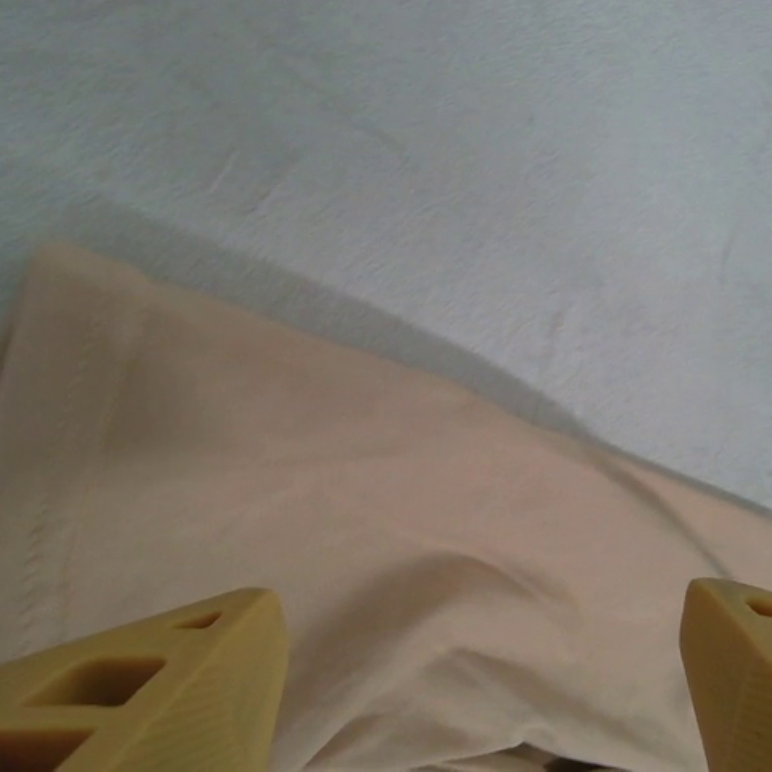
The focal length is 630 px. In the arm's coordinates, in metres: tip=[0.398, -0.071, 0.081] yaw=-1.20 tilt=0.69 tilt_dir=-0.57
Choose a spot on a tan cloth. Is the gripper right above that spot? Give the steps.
Tan cloth: pixel (481, 571)
Spot straight below the gripper: (330, 513)
Gap right in the picture ≈ 0.042 m
Gap up in the picture ≈ -0.022 m
Picture right, in the arm's axes = (cos(yaw), sin(yaw)) = (cos(-1.20), sin(-1.20)) = (0.362, -0.932)
Picture up, in the arm's axes = (-sin(yaw), cos(yaw)) = (0.932, 0.362)
Move = gap right × picture right + gap up × picture up = 0.042 × (0.362, -0.932) + (-0.022) × (0.932, 0.362) = (-0.005, -0.047) m
Target = tip + move = (0.398, -0.071) + (-0.005, -0.047) = (0.393, -0.118) m
Length of the move = √((-0.005)² + (-0.047)²) = 0.047 m
Lined up (within 0.02 m)? 0.047 ≥ 0.02, so no
